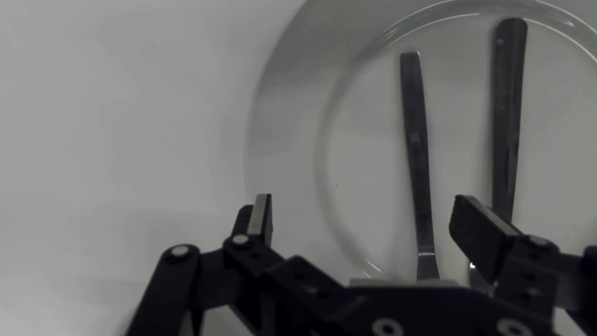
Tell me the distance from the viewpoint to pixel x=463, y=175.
199 mm

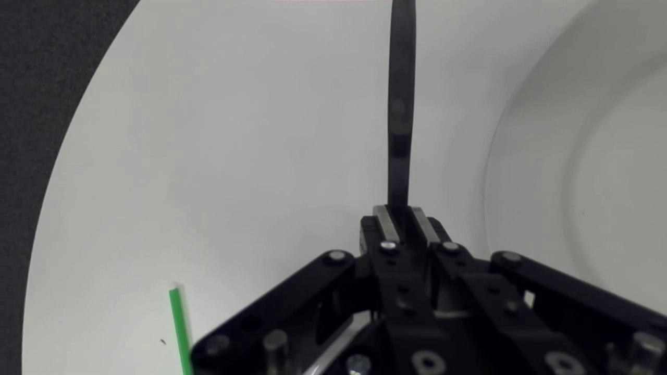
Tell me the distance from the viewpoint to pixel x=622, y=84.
188 mm

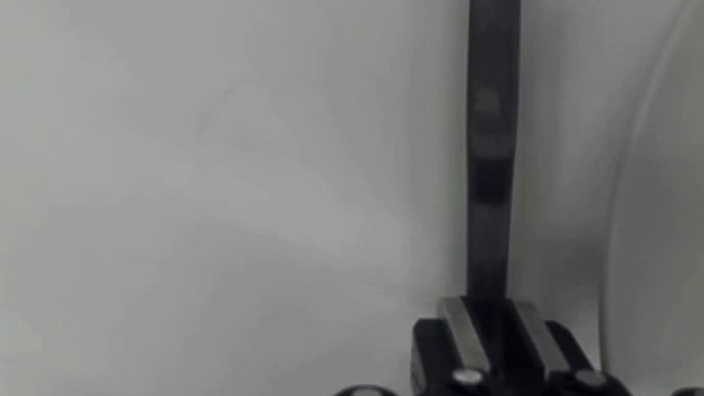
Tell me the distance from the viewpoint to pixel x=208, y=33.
180 mm

